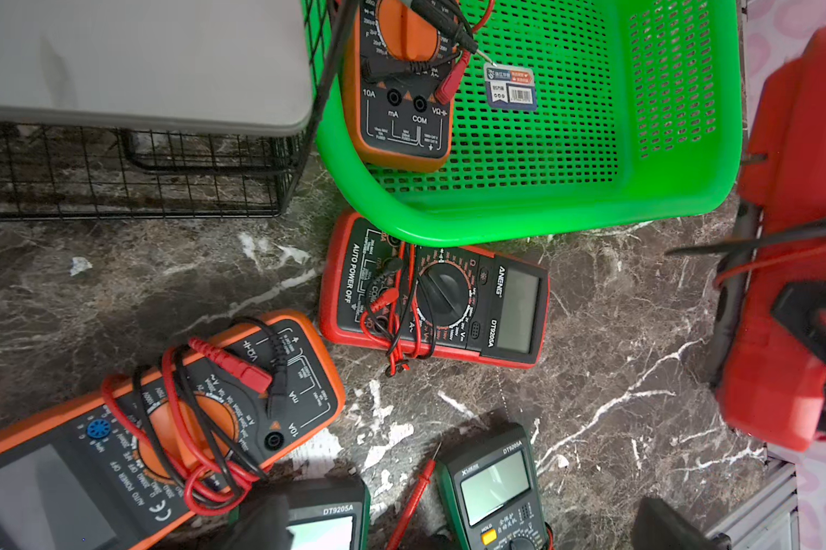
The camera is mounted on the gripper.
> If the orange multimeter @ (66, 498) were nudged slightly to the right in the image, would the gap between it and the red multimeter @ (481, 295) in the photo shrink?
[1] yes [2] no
[1] yes
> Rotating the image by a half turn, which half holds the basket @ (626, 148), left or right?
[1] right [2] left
[2] left
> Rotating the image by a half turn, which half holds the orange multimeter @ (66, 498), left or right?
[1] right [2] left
[1] right
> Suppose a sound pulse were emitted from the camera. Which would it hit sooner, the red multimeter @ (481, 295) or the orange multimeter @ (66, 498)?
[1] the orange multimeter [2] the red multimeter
[1] the orange multimeter
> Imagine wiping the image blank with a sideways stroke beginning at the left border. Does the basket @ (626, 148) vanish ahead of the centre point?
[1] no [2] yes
[1] no
